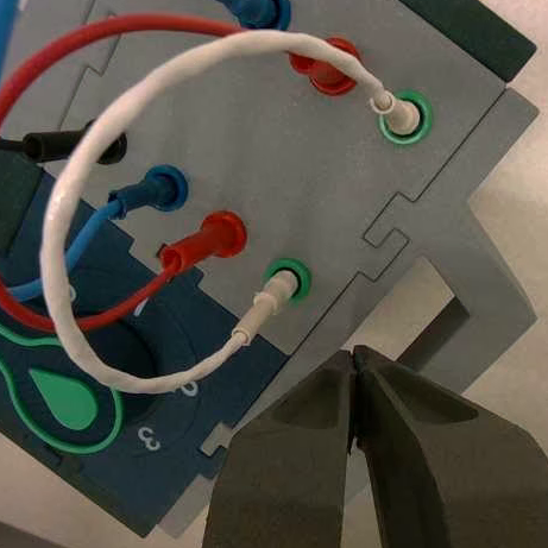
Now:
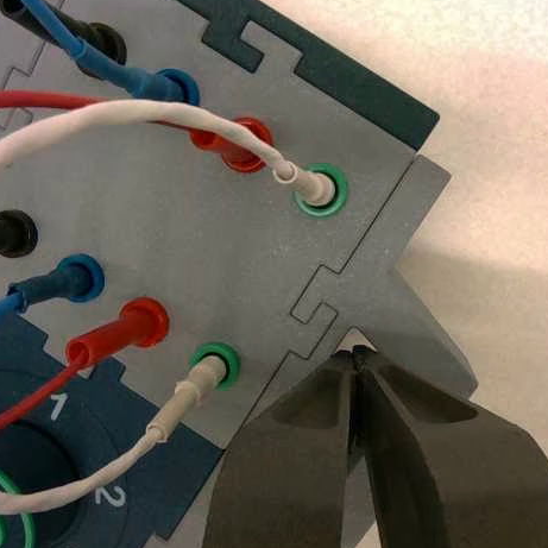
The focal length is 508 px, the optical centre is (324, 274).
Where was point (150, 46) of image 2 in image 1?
out of view
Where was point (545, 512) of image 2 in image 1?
on the gripper
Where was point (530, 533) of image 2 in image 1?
on the gripper
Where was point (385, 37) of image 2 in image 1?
out of view
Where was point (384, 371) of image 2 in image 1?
on the gripper
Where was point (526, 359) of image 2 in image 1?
out of view
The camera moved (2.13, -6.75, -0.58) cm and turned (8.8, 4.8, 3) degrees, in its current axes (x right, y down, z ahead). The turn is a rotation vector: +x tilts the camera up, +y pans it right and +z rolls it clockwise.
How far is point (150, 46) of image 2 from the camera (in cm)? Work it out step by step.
In image 1: out of view, so can't triangulate
Depth by eye ≈ 14.4 cm
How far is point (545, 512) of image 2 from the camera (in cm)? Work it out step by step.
In image 1: it moves with the camera, so can't triangulate
Depth by eye ≈ 7.0 cm
